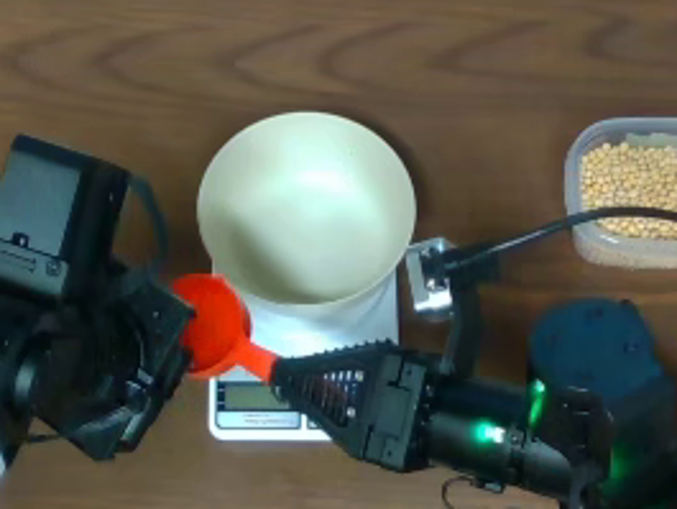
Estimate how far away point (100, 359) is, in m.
0.586
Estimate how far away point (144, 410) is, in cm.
64.4
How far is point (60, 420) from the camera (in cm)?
65.4
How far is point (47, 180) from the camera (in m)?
0.519
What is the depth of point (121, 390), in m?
0.619
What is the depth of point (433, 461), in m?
0.653
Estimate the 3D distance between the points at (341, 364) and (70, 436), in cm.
15.8
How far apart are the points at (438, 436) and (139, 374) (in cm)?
16.6
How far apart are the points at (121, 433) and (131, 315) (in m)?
0.065
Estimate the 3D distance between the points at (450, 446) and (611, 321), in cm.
11.8
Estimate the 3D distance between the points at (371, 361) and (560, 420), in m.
0.119
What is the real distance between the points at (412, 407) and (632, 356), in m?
0.121
